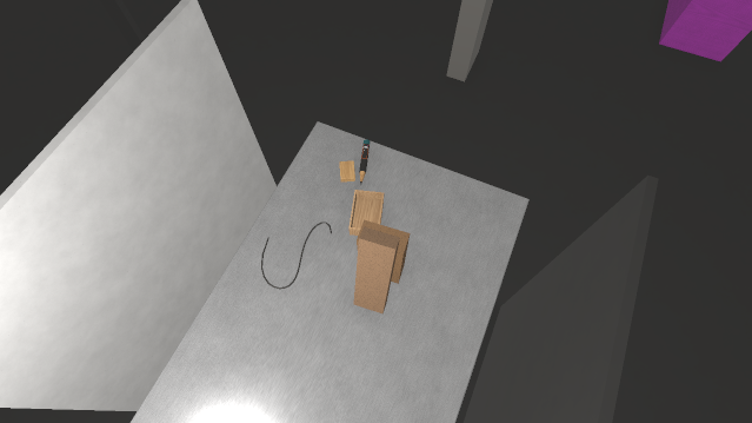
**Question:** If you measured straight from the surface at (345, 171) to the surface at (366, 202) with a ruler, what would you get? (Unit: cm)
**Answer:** 9.7

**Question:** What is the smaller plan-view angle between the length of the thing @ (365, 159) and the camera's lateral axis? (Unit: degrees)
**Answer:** 84

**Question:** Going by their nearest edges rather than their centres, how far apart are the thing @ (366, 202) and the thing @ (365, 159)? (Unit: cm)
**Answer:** 3.0

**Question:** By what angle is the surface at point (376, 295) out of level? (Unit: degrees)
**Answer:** 75

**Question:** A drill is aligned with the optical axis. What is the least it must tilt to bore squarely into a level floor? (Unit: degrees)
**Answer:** 26

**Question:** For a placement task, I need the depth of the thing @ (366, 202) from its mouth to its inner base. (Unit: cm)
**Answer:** 3.4

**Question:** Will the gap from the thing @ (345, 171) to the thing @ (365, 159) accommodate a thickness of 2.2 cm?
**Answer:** no

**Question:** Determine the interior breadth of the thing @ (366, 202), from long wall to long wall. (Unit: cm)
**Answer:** 6.3

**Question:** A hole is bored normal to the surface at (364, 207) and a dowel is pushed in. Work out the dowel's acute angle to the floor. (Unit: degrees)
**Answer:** 90

